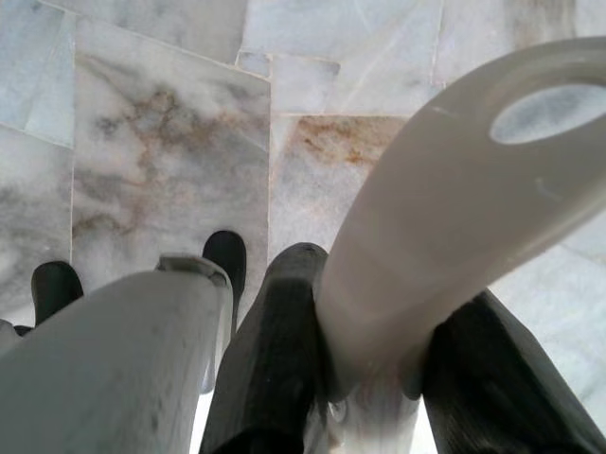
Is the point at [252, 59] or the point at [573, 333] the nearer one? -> the point at [252, 59]
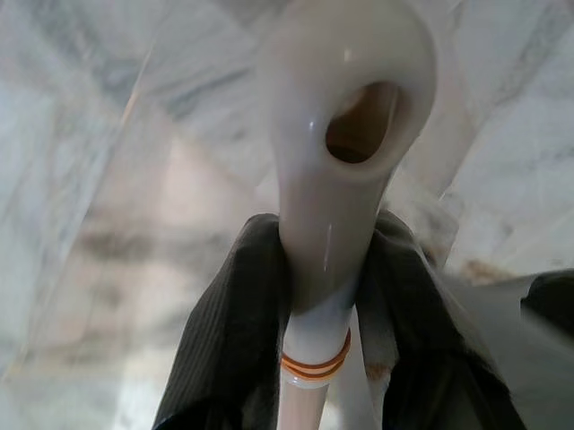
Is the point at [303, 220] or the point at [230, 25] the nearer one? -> the point at [303, 220]
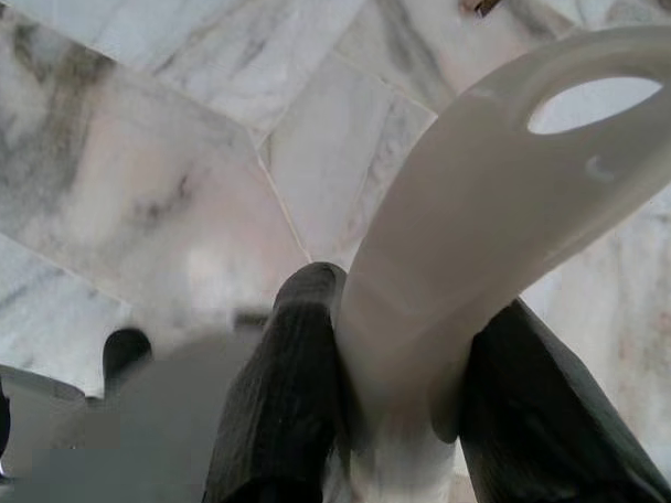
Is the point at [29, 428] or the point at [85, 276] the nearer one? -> the point at [29, 428]
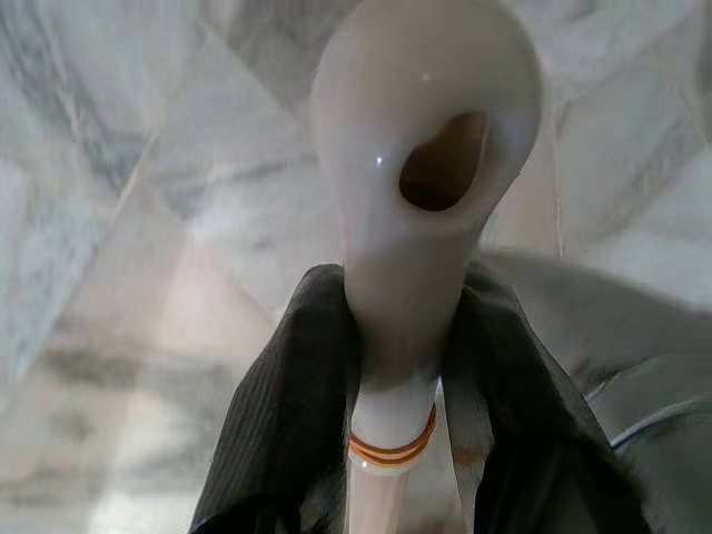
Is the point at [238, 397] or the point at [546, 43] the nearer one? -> the point at [238, 397]
